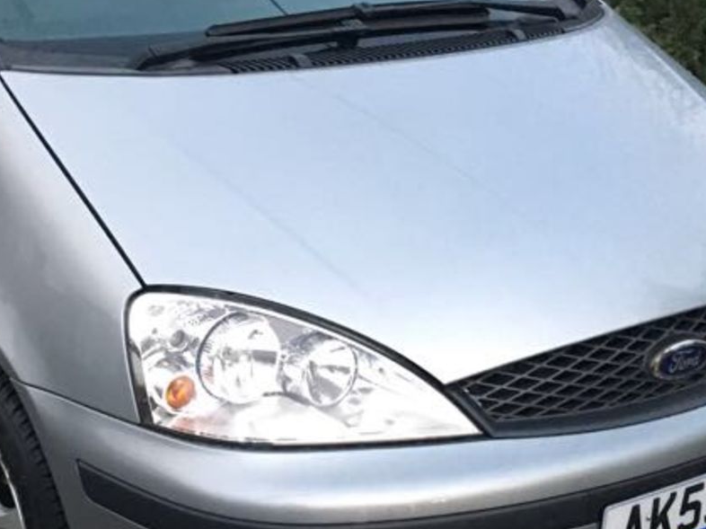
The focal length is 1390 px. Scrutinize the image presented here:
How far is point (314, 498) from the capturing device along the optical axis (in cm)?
198

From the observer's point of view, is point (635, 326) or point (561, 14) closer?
point (635, 326)

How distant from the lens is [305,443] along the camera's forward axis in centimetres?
202

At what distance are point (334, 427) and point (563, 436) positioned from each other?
0.34 m

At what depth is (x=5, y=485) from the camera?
2.39m

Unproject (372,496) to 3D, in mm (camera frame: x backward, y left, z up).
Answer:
(-1988, -25, -326)

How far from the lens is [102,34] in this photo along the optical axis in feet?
8.53

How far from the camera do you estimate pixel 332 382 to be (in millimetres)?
2048

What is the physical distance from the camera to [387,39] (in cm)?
279

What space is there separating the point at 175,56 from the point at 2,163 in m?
0.45

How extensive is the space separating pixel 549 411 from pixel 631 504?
0.62 feet

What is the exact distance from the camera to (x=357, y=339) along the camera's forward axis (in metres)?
2.06

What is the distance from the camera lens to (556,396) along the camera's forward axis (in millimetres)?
2136

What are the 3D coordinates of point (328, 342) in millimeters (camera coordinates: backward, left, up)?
(-2060, 38, -114)

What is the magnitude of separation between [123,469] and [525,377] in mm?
611

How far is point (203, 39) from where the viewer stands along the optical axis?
264 cm

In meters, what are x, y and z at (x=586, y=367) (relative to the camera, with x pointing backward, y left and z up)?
(-2.16, -0.35, -0.15)

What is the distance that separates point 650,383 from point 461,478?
382 millimetres

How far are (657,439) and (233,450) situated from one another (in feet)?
2.12
